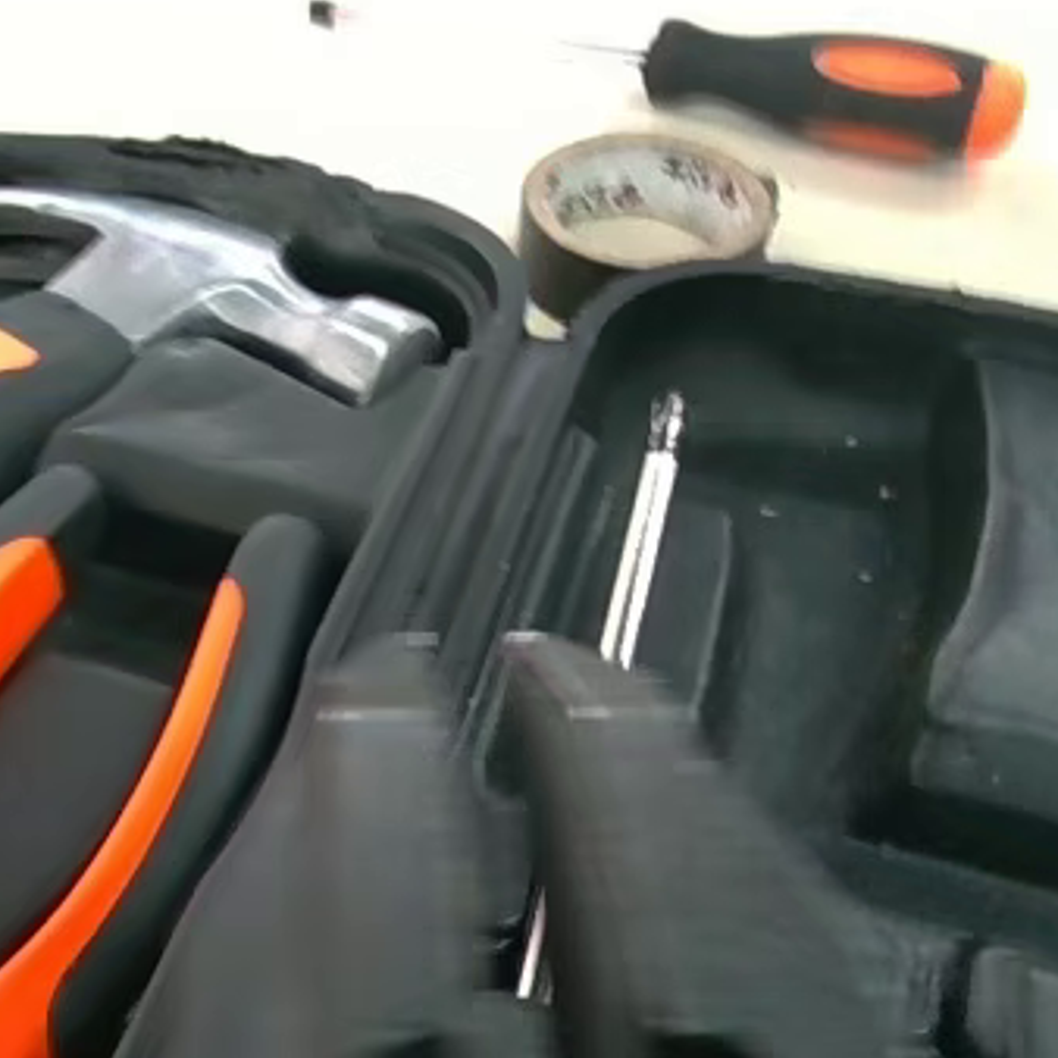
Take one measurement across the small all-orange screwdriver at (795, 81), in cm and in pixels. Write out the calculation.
Real size ≈ 11.0 cm
Edges: (571, 44), (1019, 118)
Apparent size = √((1019 - 571)² + (118 - 44)²) = 454 px
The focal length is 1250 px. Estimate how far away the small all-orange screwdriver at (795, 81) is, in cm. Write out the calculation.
Depth = focal length × real size / apparent size = 1250 × 11.0 / 454 = 30.3 cm
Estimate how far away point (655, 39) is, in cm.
29.7
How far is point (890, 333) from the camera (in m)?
0.209
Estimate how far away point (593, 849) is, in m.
0.070
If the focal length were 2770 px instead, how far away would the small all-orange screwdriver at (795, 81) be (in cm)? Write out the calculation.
Depth = focal length × real size / apparent size = 2770 × 11.0 / 454 = 67.1 cm
